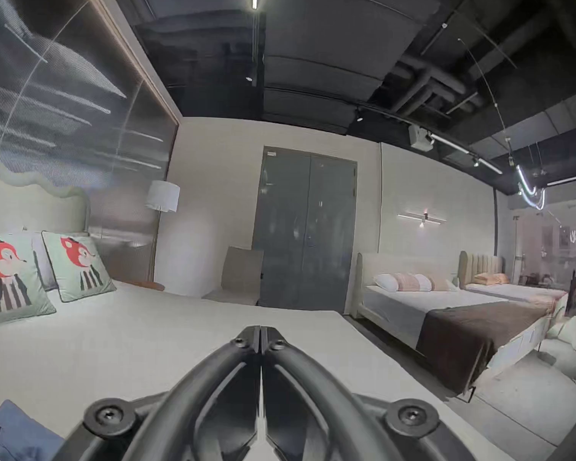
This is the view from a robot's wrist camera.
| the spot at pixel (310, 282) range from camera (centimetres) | 299 |
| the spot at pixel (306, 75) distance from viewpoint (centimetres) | 203 |
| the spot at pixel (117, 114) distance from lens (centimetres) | 142 |
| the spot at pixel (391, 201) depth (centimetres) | 322 |
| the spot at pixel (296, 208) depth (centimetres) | 302 |
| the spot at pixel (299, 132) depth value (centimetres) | 310 |
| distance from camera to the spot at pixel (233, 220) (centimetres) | 286 |
